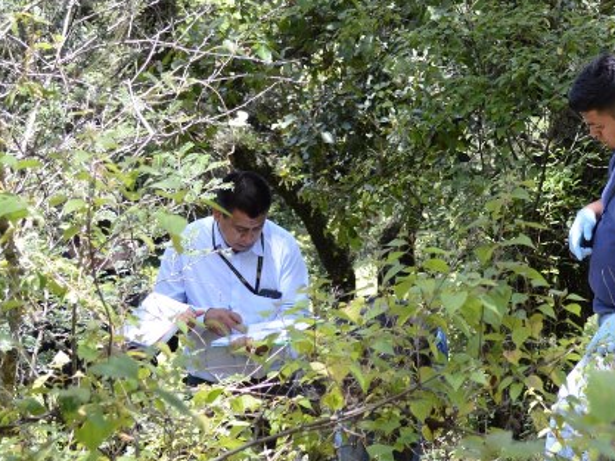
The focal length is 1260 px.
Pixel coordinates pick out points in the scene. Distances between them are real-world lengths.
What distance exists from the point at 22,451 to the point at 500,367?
1243 millimetres

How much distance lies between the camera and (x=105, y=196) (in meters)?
3.12

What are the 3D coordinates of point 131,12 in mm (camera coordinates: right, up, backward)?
(-717, 898, -5265)

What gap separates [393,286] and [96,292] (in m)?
0.82

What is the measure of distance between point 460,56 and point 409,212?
54.3 inches

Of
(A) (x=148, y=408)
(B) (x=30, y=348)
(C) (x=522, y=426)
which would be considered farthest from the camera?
(C) (x=522, y=426)

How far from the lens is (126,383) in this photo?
118 inches

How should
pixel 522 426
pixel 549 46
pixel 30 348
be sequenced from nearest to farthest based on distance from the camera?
pixel 30 348 < pixel 522 426 < pixel 549 46

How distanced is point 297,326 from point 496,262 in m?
0.59

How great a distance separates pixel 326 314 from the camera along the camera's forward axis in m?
3.54

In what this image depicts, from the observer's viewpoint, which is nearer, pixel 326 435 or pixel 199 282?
pixel 326 435

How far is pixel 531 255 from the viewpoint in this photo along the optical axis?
7.21m

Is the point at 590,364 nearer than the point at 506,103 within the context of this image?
Yes

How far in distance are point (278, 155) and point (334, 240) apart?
2.78m

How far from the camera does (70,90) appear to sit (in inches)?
196

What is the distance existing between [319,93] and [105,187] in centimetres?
693

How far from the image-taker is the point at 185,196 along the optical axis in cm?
341

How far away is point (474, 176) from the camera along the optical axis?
23.5 feet

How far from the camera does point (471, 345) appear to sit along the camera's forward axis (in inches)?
129

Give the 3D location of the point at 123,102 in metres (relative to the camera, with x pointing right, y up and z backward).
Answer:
(-0.68, 0.48, -4.77)

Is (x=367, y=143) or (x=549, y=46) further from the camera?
(x=367, y=143)

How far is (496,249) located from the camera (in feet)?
11.6

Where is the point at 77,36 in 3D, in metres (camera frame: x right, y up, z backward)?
(-1.13, 0.96, -6.34)
